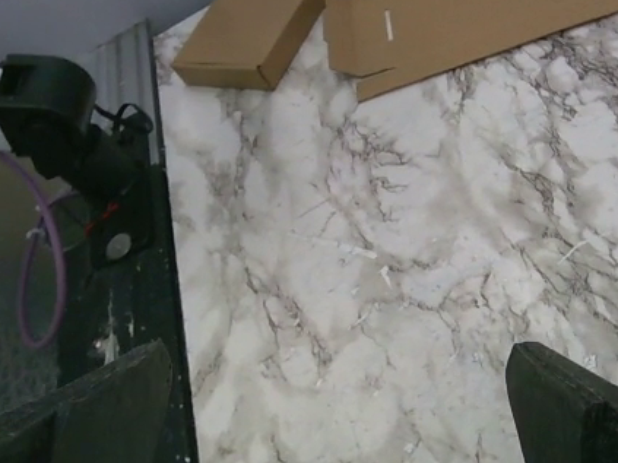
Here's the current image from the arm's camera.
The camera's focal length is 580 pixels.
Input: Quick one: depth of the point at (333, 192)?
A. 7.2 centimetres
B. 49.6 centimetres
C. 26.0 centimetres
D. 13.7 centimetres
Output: B
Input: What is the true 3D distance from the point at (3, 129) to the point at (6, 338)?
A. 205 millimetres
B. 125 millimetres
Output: A
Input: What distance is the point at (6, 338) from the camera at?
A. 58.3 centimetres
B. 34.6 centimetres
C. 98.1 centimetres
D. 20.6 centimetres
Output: A
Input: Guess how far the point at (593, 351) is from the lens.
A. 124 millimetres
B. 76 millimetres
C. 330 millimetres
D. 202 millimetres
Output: C
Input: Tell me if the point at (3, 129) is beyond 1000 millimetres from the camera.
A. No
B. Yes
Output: A
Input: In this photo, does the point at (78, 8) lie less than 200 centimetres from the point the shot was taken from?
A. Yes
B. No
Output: A
